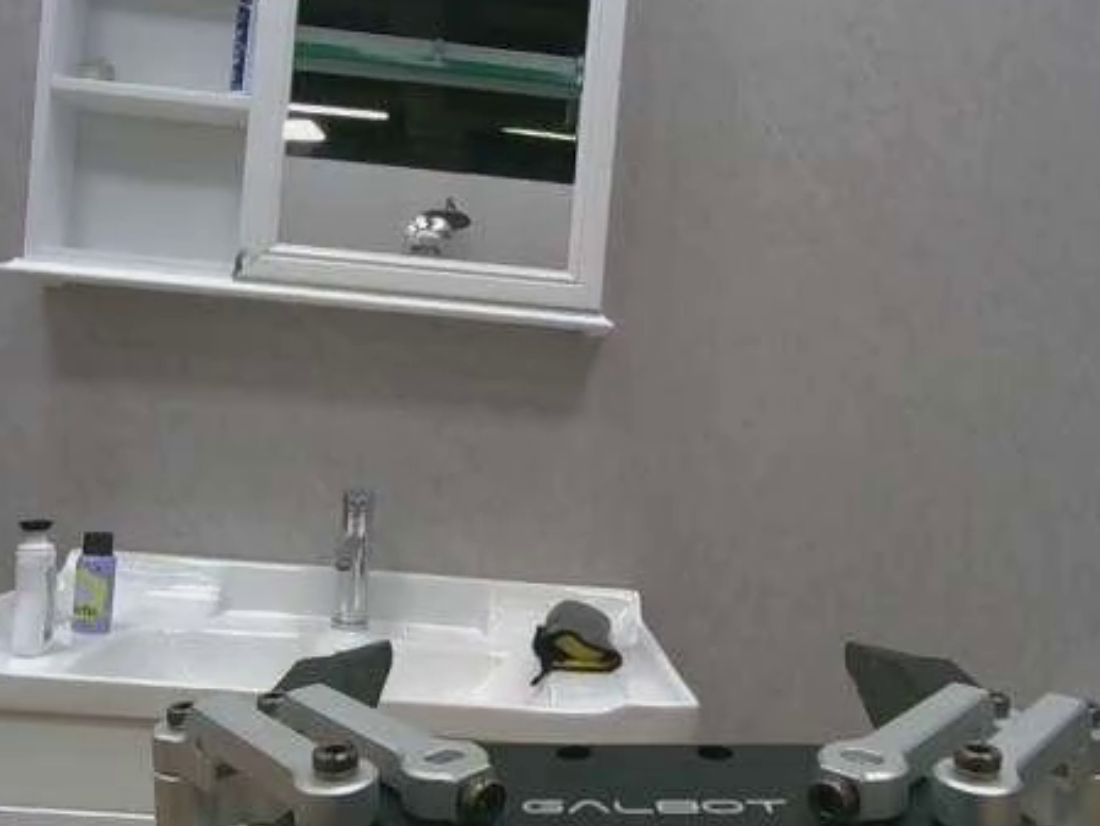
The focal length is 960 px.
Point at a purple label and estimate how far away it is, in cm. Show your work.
Location: (91, 584)
Edge pixels: (90, 634), (95, 558)
Span in pixels = √((95 - 90)² + (634 - 558)²) = 76 px
Actual span ≈ 9.3 cm
Distance from the camera = focal length × actual span / span in pixels = 960 × 9.3 / 76 = 117.5 cm
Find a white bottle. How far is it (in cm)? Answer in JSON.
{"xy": [35, 589], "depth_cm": 104.7}
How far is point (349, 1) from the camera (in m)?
1.27
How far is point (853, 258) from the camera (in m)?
1.42
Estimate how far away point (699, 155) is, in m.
1.40
